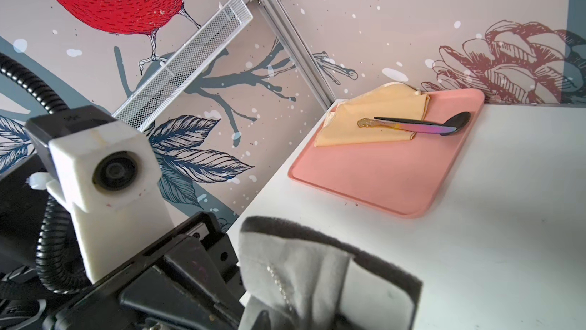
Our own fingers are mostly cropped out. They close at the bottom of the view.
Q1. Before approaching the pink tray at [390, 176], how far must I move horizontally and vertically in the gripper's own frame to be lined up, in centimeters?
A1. right: 16.5 and down: 9.7

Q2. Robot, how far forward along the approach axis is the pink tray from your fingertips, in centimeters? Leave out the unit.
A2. 34.3

